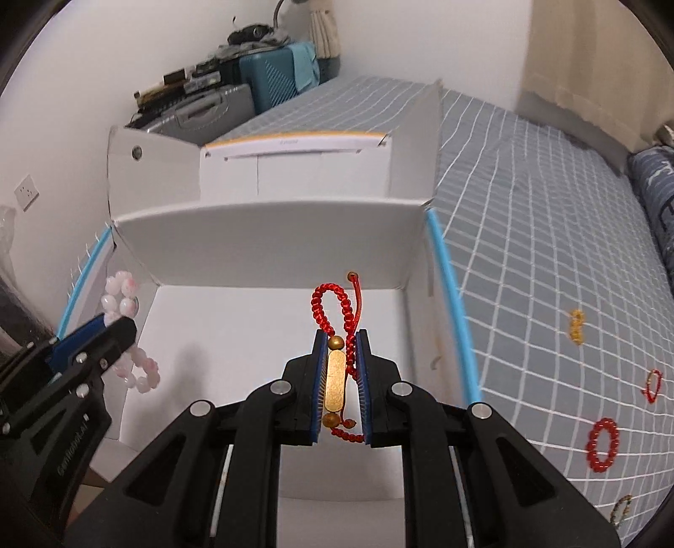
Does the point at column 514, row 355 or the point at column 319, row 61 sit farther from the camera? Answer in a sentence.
Between the point at column 514, row 355 and the point at column 319, row 61, the more distant from the lens is the point at column 319, row 61.
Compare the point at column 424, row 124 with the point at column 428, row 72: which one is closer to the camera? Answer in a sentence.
The nearer to the camera, of the point at column 424, row 124 and the point at column 428, row 72, is the point at column 424, row 124.
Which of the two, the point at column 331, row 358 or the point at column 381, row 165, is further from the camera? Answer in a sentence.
Of the point at column 331, row 358 and the point at column 381, row 165, the one farther from the camera is the point at column 381, row 165.
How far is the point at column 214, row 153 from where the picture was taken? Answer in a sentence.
The depth at the point at column 214, row 153 is 39.1cm.
